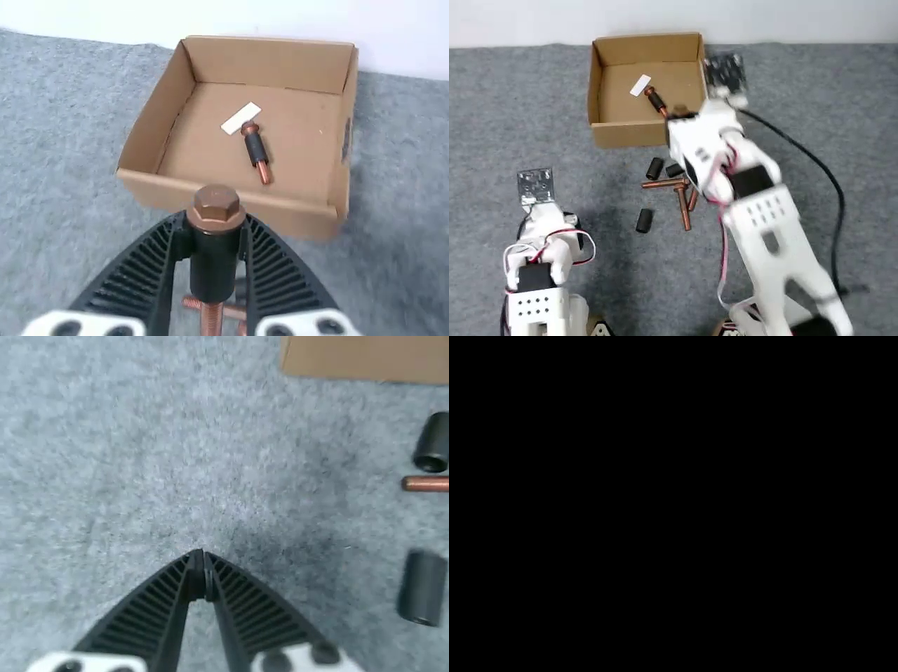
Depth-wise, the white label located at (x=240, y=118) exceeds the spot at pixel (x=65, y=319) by 294 mm.
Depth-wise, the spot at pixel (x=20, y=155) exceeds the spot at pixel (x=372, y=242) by 102 mm.
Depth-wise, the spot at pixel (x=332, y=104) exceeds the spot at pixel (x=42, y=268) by 59 mm.
